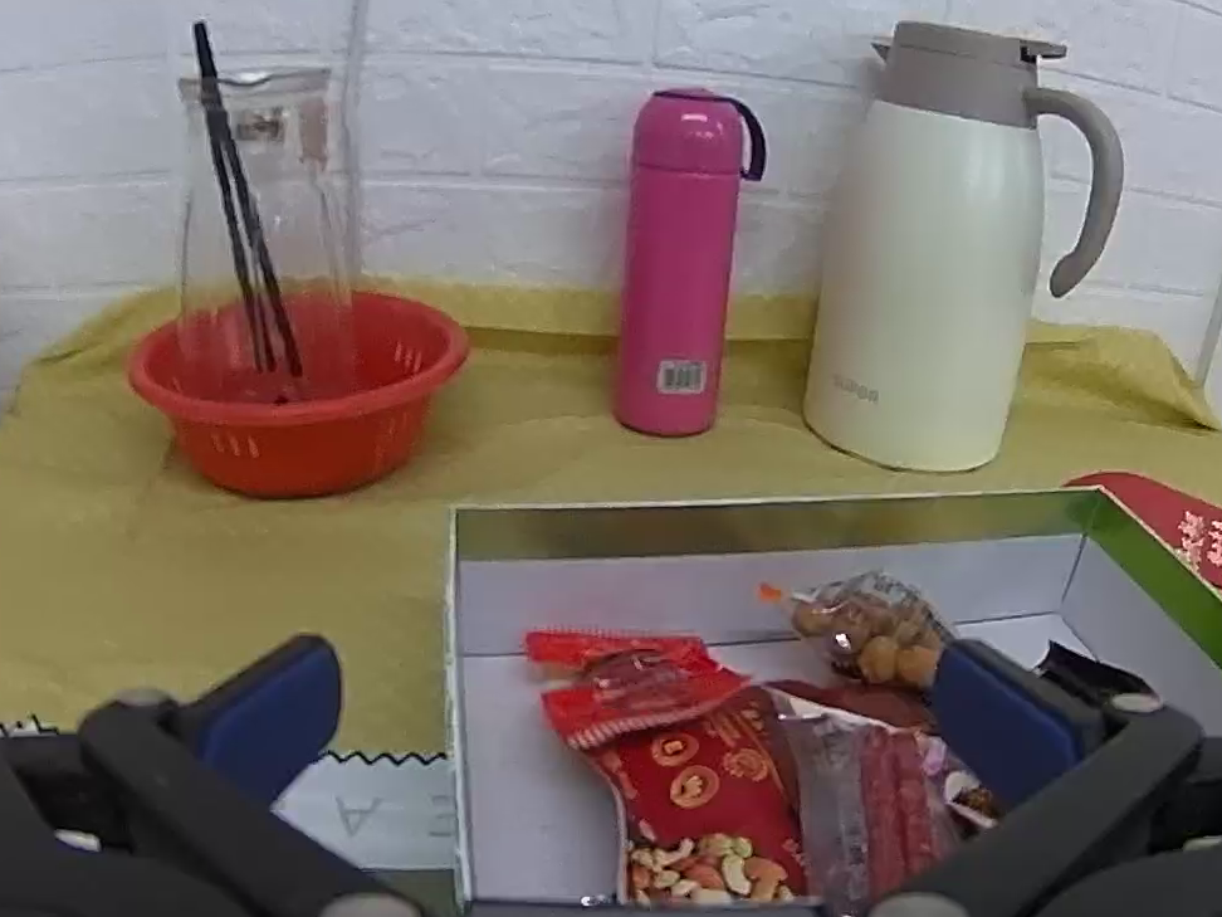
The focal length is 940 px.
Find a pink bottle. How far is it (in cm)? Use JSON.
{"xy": [693, 164], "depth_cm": 50.5}
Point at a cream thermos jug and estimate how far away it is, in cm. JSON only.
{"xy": [937, 209], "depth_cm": 49.8}
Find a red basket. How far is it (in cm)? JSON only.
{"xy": [316, 448], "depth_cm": 43.2}
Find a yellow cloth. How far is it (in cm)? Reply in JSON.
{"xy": [78, 567], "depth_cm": 37.4}
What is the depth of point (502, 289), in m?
0.590
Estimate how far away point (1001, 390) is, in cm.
54.9
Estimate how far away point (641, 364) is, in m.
0.552
